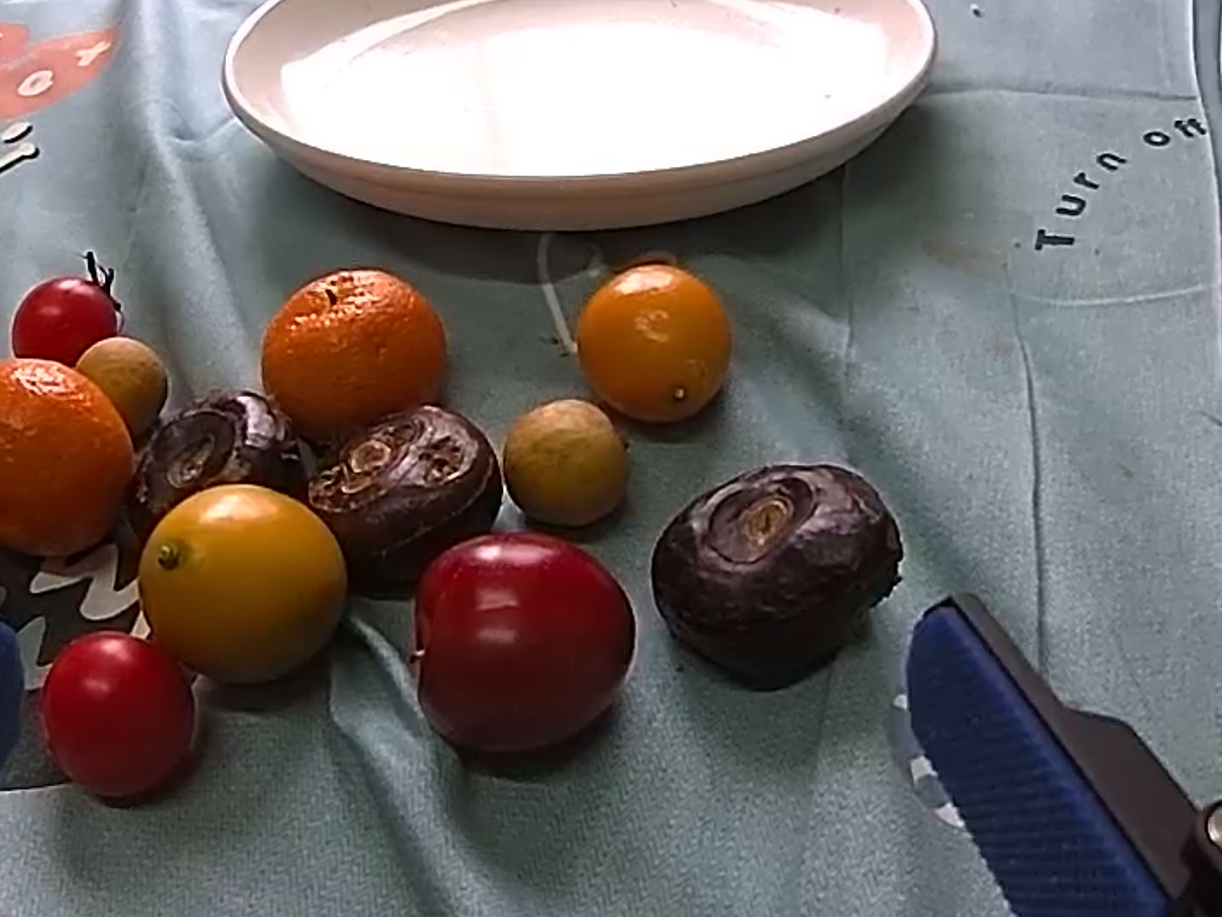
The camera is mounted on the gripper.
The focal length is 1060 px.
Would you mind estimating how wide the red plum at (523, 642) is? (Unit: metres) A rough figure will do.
0.04
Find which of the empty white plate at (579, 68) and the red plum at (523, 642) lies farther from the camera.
empty white plate
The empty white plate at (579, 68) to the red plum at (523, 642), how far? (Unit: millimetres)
273
